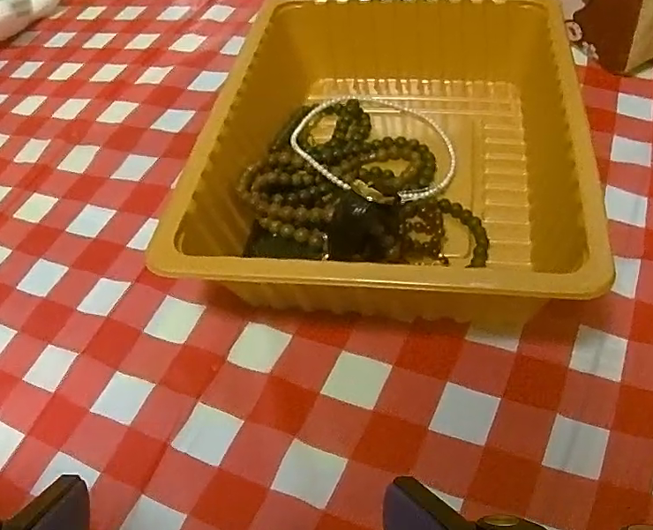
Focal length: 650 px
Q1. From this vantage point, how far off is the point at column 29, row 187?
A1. Depth: 45.5 centimeters.

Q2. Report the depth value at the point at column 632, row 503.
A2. The camera is 25.2 centimeters from the point at column 632, row 503.

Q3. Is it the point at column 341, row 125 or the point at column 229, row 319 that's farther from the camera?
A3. The point at column 341, row 125 is further away.

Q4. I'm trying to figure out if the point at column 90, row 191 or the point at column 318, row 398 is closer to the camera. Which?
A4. The closer one is the point at column 318, row 398.

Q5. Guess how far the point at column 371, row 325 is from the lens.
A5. The camera is 33.4 centimeters from the point at column 371, row 325.

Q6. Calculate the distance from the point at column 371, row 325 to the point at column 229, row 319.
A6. About 7.5 centimeters apart.

